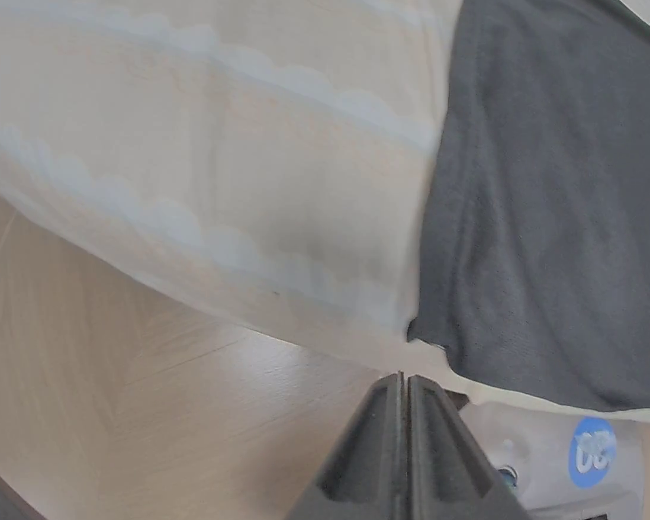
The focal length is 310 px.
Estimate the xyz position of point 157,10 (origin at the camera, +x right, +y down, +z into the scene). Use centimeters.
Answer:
(-9.1, -11.7, 11.9)

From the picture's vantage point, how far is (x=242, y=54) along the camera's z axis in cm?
12.0

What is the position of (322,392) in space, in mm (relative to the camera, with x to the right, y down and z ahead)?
(-11, 223, 511)

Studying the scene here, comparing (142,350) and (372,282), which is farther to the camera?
(142,350)

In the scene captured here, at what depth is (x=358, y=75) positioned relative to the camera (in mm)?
124

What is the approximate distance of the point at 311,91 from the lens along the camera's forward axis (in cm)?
12.0

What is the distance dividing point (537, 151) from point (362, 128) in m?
0.088

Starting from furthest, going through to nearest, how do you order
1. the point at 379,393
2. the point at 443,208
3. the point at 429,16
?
the point at 429,16, the point at 443,208, the point at 379,393

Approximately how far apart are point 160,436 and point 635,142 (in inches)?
27.50

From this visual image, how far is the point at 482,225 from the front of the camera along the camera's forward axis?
112 millimetres

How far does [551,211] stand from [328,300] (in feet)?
0.356

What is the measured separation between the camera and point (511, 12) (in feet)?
0.458

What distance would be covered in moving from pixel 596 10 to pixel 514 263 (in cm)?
29.7

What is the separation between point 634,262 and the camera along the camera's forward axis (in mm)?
116

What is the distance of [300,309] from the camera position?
0.123 m

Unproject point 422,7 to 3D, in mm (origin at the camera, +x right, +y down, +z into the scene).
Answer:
(48, -145, 136)

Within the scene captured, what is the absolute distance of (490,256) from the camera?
110 millimetres

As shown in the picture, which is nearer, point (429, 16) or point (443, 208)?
point (443, 208)

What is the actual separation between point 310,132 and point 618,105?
22.1cm

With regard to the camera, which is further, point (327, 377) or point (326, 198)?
point (327, 377)

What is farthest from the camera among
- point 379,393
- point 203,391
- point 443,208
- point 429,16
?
point 203,391

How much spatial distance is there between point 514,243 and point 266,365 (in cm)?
47.3

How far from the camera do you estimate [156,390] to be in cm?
48.3
